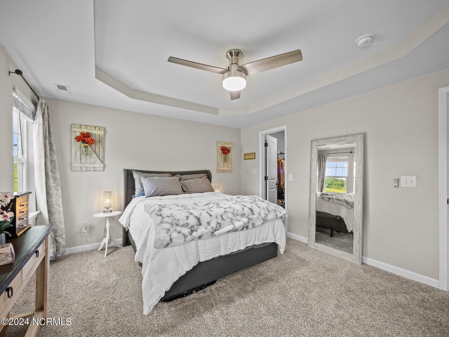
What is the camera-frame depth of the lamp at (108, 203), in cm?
288.8
